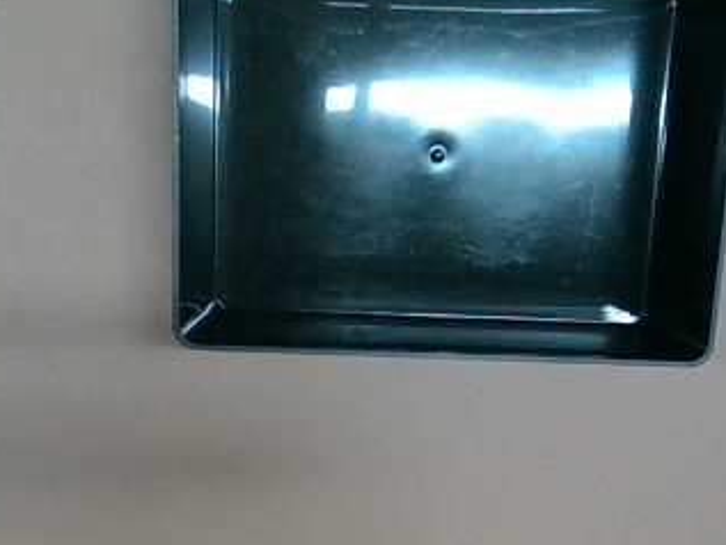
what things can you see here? an empty dark plastic tray on a plain surface
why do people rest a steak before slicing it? resting helps the meat hold on to its juices when you cut it.
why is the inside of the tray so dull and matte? it's actually shiny, with bright light reflecting off it.
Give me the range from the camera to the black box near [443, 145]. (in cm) 62
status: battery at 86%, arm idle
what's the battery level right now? the battery is at 86%.
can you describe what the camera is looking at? there's a dark, shiny plastic tray or bin with nothing in it, sitting on a plain beige-grey surface. bright light reflects off its scuffed bottom, and the top of it is cut off by the edge of the photo.
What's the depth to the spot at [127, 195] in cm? 61
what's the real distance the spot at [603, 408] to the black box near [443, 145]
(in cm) 22
